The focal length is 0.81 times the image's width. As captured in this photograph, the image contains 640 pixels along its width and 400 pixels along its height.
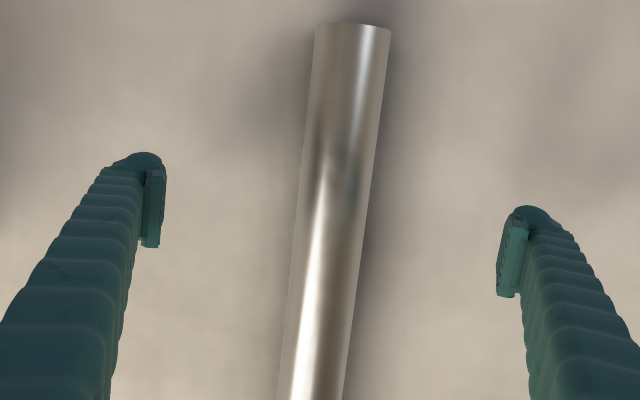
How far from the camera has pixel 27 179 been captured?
352mm

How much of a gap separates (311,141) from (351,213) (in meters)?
0.048

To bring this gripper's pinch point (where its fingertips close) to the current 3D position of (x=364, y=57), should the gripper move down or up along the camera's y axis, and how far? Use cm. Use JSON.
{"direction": "up", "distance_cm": 8.9}

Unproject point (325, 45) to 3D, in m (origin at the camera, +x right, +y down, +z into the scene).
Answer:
(0.003, -0.087, 0.292)

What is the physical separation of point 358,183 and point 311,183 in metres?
0.028

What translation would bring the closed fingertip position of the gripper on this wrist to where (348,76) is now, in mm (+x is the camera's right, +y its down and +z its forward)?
(8, -79, -14)

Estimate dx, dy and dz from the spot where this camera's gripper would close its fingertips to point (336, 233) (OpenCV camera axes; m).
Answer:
(0.002, 0.009, 0.005)

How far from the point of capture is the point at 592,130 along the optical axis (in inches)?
13.12

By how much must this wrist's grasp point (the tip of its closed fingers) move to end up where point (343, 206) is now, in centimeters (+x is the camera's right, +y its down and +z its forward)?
(0.6, -0.7, 0.2)

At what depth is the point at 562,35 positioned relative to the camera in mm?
322

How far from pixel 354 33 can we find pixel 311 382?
0.212 m

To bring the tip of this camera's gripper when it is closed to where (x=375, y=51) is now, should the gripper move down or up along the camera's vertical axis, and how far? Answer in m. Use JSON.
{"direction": "up", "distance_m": 0.093}

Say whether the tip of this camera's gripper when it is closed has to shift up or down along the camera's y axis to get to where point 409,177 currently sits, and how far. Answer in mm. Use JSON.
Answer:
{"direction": "up", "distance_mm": 25}

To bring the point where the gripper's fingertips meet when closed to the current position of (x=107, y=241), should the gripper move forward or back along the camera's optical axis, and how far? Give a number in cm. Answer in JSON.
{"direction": "back", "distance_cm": 14.2}

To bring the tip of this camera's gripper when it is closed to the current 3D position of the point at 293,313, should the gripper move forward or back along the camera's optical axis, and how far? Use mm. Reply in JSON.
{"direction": "forward", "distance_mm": 24}

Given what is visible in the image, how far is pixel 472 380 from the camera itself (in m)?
0.372

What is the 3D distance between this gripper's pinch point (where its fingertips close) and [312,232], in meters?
0.017

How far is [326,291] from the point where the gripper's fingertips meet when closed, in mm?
47

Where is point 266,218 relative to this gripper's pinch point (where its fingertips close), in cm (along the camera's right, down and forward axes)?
(-4.4, 0.2, 4.9)

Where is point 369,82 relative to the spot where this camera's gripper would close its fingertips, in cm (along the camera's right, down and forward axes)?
(2.0, -7.7, -1.0)
